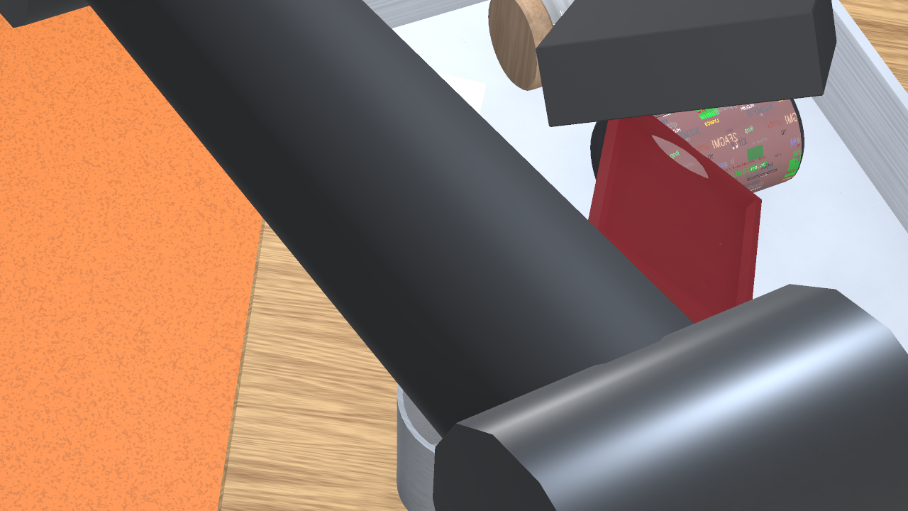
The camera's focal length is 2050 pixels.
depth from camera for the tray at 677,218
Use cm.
About 115.0 cm
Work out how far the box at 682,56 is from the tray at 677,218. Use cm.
About 10.0 cm
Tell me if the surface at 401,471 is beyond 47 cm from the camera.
Yes
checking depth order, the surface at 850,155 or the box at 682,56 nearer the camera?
The box at 682,56
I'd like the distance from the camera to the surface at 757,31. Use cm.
About 108.7 cm
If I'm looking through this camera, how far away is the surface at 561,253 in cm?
About 52.8 cm
